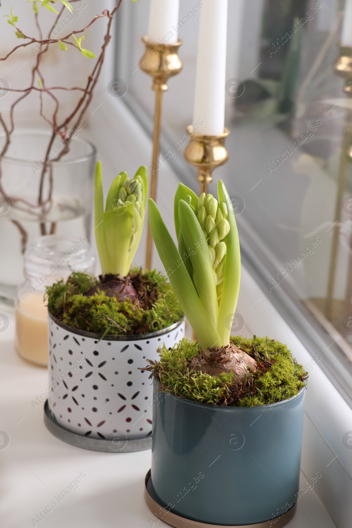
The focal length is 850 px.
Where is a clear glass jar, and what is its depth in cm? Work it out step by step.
Pixel: (32, 290)
Opposite edges: (20, 355), (64, 238)
Span in pixels = sqrt((64 - 20)^2 + (355 - 238)^2) = 125 px
Actual span ≈ 13.2 cm
Distance from the camera = focal length * actual span / span in pixels = 850 * 13.2 / 125 = 89.8 cm
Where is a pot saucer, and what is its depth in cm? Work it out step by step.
Pixel: (93, 442)
Opposite edges: (46, 426), (150, 448)
Span in pixels = sqrt((150 - 46)^2 + (448 - 426)^2) = 106 px
Actual span ≈ 9.4 cm
Distance from the camera = focal length * actual span / span in pixels = 850 * 9.4 / 106 = 75.4 cm
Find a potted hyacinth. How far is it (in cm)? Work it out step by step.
Pixel: (219, 387)
Opposite edges: (190, 189), (235, 524)
Span in pixels = sqrt((235 - 190)^2 + (524 - 189)^2) = 338 px
Actual span ≈ 25.6 cm
Distance from the camera = focal length * actual span / span in pixels = 850 * 25.6 / 338 = 64.4 cm
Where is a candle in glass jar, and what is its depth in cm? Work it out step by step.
Pixel: (32, 329)
Opposite edges: (30, 293), (33, 362)
Span in pixels = sqrt((33 - 30)^2 + (362 - 293)^2) = 69 px
Actual span ≈ 7.0 cm
Distance from the camera = focal length * actual span / span in pixels = 850 * 7.0 / 69 = 86.2 cm
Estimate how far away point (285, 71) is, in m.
0.893
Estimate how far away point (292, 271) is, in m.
0.876
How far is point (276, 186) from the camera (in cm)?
92.2
